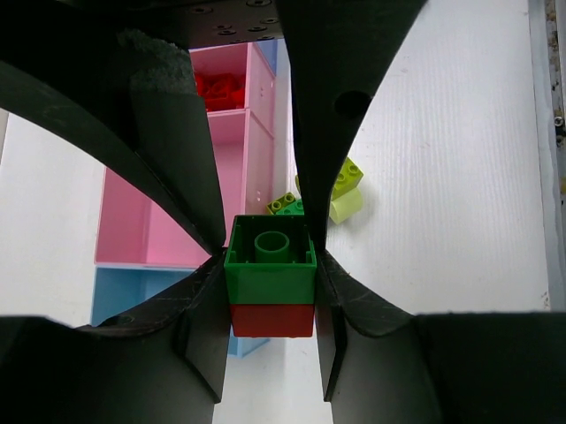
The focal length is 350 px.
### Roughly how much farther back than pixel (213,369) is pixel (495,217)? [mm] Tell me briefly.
Close to 211 mm.

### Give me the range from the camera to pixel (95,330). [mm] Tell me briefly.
Roughly 61 mm from the viewpoint.

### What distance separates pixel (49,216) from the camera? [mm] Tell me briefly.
Approximately 472 mm.

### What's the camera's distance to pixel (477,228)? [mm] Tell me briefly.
Roughly 319 mm from the viewpoint.

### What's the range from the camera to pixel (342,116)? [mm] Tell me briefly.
It's 77 mm away.

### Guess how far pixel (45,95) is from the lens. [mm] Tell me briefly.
I'd say 67 mm.

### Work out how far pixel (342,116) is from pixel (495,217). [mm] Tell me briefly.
About 301 mm.

